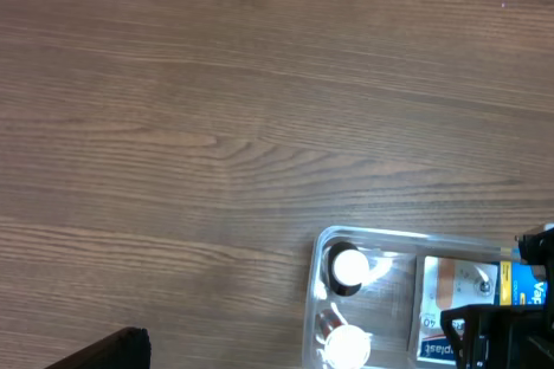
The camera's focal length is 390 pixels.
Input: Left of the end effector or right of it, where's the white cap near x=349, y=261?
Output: right
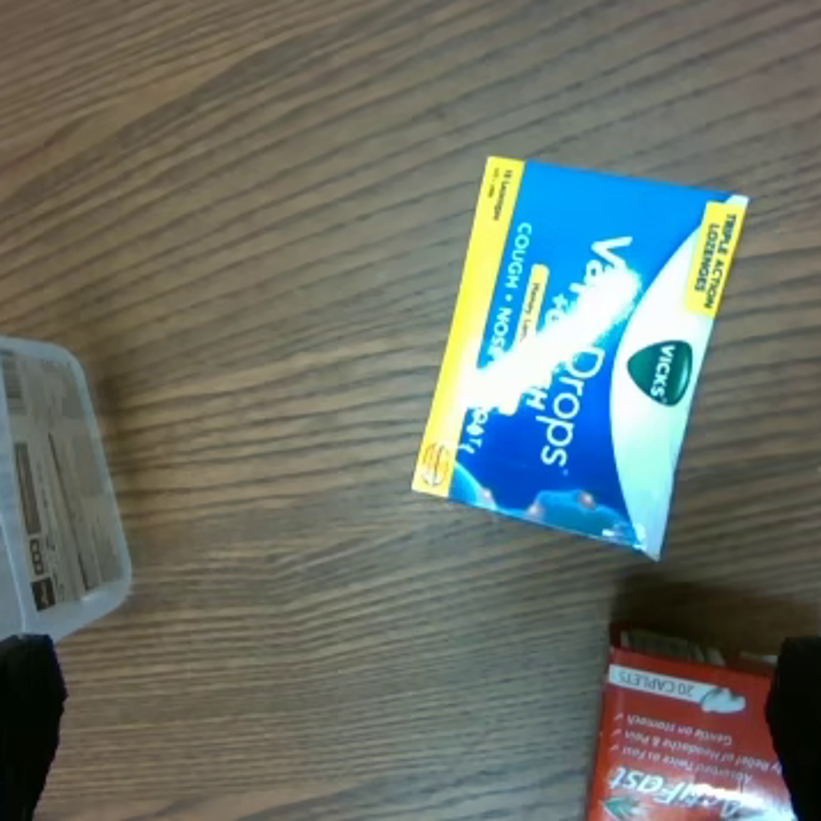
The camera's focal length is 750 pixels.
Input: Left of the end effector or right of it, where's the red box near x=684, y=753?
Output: right
